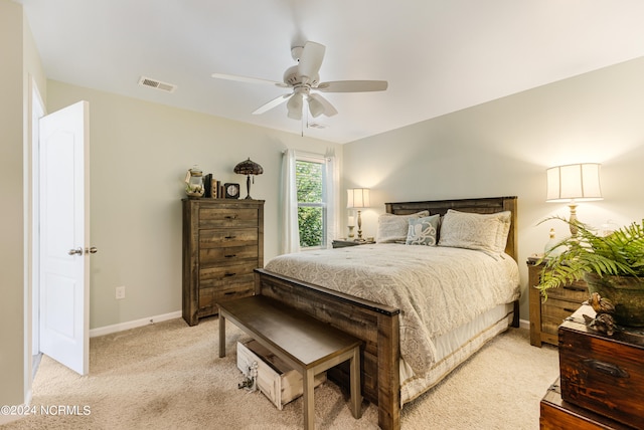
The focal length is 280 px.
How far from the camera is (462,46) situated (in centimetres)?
219

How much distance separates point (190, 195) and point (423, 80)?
2749mm

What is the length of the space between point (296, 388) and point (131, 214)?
2546 millimetres

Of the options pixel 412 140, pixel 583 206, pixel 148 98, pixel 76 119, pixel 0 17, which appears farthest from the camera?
pixel 412 140

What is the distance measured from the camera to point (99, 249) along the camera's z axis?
2873mm

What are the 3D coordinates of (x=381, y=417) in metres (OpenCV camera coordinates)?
(0.33, 1.11, 1.55)

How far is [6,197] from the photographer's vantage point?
1.69 m

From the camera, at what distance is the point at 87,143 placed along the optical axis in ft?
6.94

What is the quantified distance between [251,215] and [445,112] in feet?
9.07

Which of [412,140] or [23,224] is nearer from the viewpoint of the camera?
[23,224]

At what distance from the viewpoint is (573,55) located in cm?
234

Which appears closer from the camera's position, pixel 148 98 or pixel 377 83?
pixel 377 83

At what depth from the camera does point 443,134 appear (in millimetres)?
3670

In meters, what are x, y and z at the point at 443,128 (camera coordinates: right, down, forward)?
(1.57, -1.13, 3.67)

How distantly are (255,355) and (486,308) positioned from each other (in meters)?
1.83

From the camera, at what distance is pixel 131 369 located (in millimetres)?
2213

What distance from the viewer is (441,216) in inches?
140

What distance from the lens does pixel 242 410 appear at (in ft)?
5.68

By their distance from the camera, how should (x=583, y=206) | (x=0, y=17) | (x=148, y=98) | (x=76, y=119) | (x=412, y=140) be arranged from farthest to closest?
1. (x=412, y=140)
2. (x=148, y=98)
3. (x=583, y=206)
4. (x=76, y=119)
5. (x=0, y=17)

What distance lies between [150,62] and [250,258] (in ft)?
7.30

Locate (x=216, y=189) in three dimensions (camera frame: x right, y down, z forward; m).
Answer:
(-1.29, -0.31, 3.46)

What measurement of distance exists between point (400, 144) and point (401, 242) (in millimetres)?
1568
